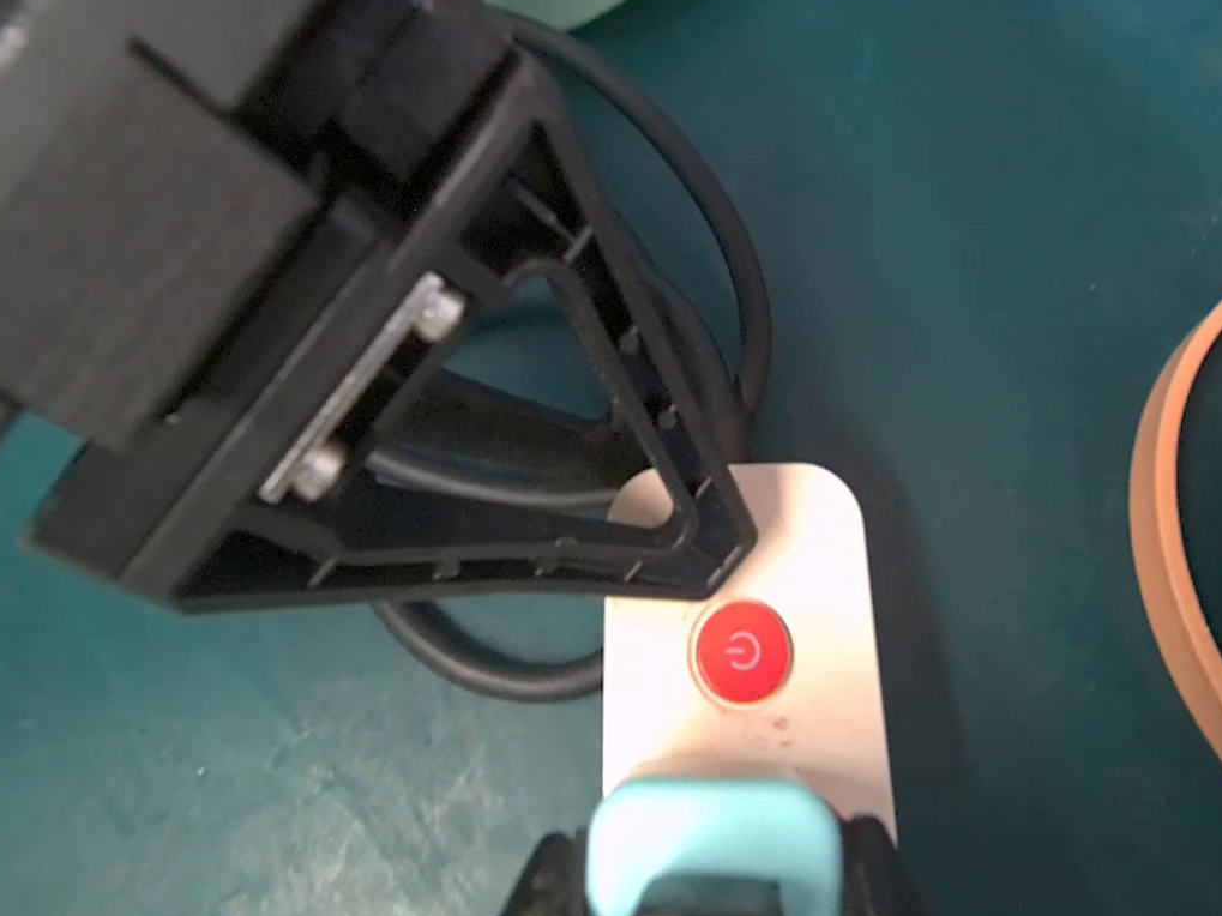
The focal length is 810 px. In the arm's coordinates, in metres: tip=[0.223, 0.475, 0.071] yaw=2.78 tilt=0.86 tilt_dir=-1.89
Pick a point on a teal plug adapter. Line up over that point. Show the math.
Teal plug adapter: at (712, 815)
Spot straight below the gripper: (723, 900)
Gap right in the image ~ 0.000 m
Gap up in the image ~ 0.009 m
Image right, in the arm's axes = (cos(yaw), sin(yaw)) = (cos(2.78), sin(2.78)) = (-0.935, 0.354)
Image up, in the arm's axes = (-sin(yaw), cos(yaw)) = (-0.354, -0.935)
Move = gap right * image right + gap up * image up = 0.000 * (-0.935, 0.354) + 0.009 * (-0.354, -0.935) = (-0.003, -0.008) m
New position = tip + move = (0.223, 0.475) + (-0.003, -0.008) = (0.220, 0.467) m
Distance to move = sqrt((-0.003)**2 + (-0.008)**2) = 0.009 m
Already lined up (within 0.02 m)? 0.009 < 0.02, so yes
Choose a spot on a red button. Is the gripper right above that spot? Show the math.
Red button: at (741, 650)
Spot straight below the gripper: (723, 900)
Gap right in the image ~ 0.004 m
Gap up in the image ~ 0.031 m
Image right, in the arm's axes = (cos(yaw), sin(yaw)) = (cos(2.78), sin(2.78)) = (-0.935, 0.354)
Image up, in the arm's axes = (-sin(yaw), cos(yaw)) = (-0.354, -0.935)
Move = gap right * image right + gap up * image up = 0.004 * (-0.935, 0.354) + 0.031 * (-0.354, -0.935) = (-0.015, -0.028) m
New position = tip + move = (0.223, 0.475) + (-0.015, -0.028) = (0.208, 0.447) m
Distance to move = sqrt((-0.015)**2 + (-0.028)**2) = 0.032 m
Lined up (within 0.02 m)? 0.032 >= 0.02, so no
